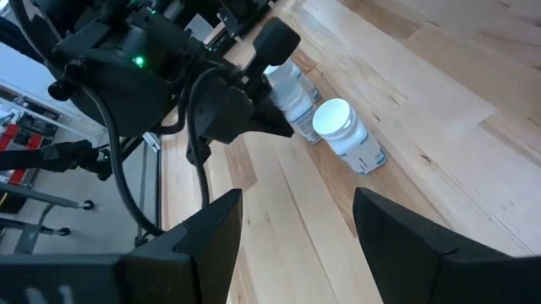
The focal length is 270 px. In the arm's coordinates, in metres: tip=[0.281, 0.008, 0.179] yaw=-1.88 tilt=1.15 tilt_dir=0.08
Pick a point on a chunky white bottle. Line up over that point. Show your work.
Chunky white bottle: at (339, 126)
Where the gripper would land: (432, 283)
Error right in the image ≈ -0.015 m
Error up in the image ≈ 0.119 m
Image right, in the arm's axes = (cos(yaw), sin(yaw)) = (cos(-1.88), sin(-1.88)) = (-0.304, -0.953)
Image up, in the arm's axes = (-sin(yaw), cos(yaw)) = (0.953, -0.304)
Move = error right * image right + error up * image up = -0.015 * (-0.304, -0.953) + 0.119 * (0.953, -0.304) = (0.118, -0.022) m
New position = tip + move = (0.281, 0.008) + (0.118, -0.022) = (0.399, -0.014) m
Distance to move = sqrt(0.118^2 + (-0.022)^2) = 0.120 m
Lined up to begin with (within 0.02 m)? 0.120 >= 0.02, so no
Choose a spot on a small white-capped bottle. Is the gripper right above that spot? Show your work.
Small white-capped bottle: at (284, 74)
Where the gripper would land: (432, 283)
Error right in the image ≈ -0.062 m
Error up in the image ≈ 0.217 m
Image right, in the arm's axes = (cos(yaw), sin(yaw)) = (cos(-1.88), sin(-1.88)) = (-0.304, -0.953)
Image up, in the arm's axes = (-sin(yaw), cos(yaw)) = (0.953, -0.304)
Move = error right * image right + error up * image up = -0.062 * (-0.304, -0.953) + 0.217 * (0.953, -0.304) = (0.226, -0.007) m
New position = tip + move = (0.281, 0.008) + (0.226, -0.007) = (0.507, 0.001) m
Distance to move = sqrt(0.226^2 + (-0.007)^2) = 0.226 m
Lined up (within 0.02 m)? 0.226 >= 0.02, so no
